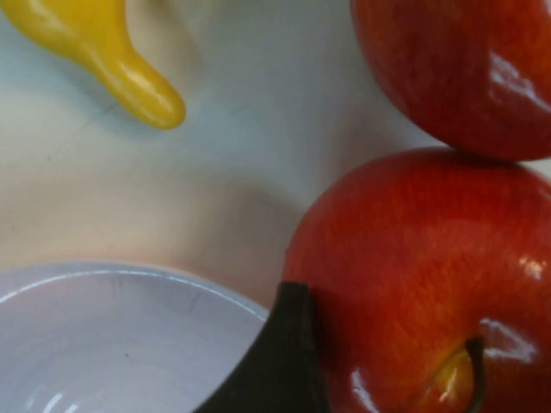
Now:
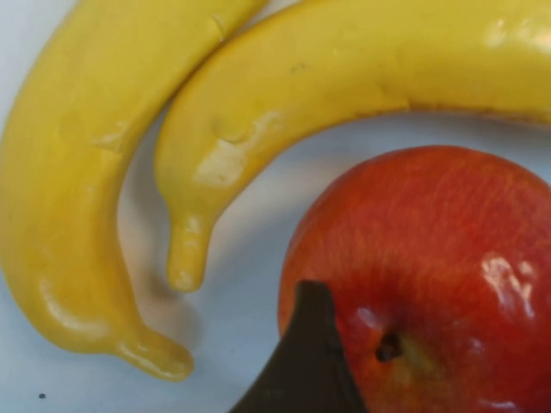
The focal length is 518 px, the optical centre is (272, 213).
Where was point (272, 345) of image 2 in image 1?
[281, 115]
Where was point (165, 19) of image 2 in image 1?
out of view
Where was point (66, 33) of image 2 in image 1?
out of view
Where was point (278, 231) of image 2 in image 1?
out of view
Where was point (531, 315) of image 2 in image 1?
out of view
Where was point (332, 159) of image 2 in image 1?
out of view
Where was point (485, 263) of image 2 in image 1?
out of view
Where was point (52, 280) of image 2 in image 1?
out of view
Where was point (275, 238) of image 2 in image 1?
out of view
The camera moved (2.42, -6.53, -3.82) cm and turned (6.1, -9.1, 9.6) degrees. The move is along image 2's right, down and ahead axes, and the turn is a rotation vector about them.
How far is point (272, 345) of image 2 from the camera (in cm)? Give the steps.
Same point in image 1: (281, 115)
Lens distortion: small
Without the rotation = (281, 115) rotated by (-6.1, 9.1, -9.6) degrees = (351, 163)
Parallax in y = 163 - 345 = -182 px
Pixels from centre = 163 - 213 = -50 px
Depth = (focal length × move down - pixels from centre × move ahead) / parallax = (518 × (-6.53) - (-50) × (-3.82)) / (-182) = (-3382.54 - 191) / (-182) = -3573.54 / (-182) = 19.6 cm
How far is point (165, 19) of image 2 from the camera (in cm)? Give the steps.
Same point in image 1: out of view, so can't triangulate
Depth by eye ≈ 14.1 cm
